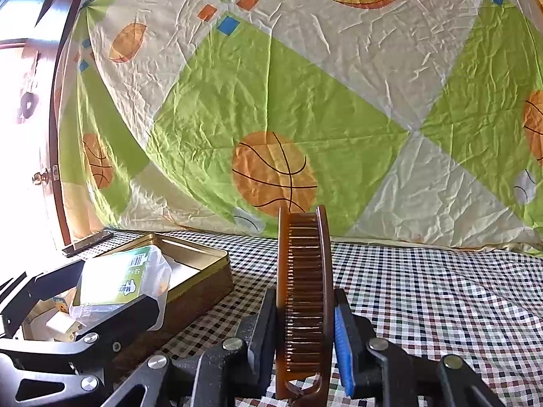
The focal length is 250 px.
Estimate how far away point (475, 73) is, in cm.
29.0
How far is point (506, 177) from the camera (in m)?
0.333
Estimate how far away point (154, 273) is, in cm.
13.1
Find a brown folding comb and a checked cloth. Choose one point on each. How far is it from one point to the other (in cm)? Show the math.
Brown folding comb: at (305, 286), depth ≈ 10.7 cm
Checked cloth: at (450, 311), depth ≈ 25.3 cm
Gap across the image ≈ 19.1 cm
Depth gap = 25.3 - 10.7 = 14.6 cm
Distance = √(gap across the image² + depth gap²) = √(19.1² + 14.6²) = 24.0 cm
